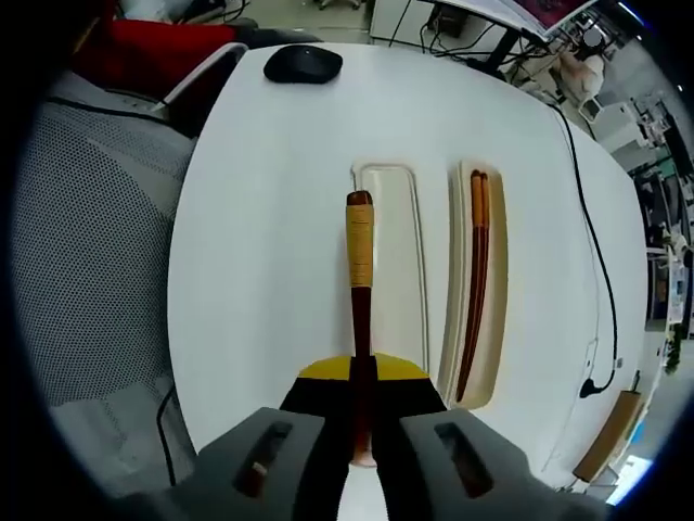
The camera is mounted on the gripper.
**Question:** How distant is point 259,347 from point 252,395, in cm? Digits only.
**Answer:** 5.1

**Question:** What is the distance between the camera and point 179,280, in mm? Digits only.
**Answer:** 170

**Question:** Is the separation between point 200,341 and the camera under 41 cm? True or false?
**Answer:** True.

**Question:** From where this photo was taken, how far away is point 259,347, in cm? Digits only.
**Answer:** 17.1

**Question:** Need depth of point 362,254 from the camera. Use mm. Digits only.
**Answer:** 127

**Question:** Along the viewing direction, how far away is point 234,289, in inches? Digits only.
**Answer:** 6.9

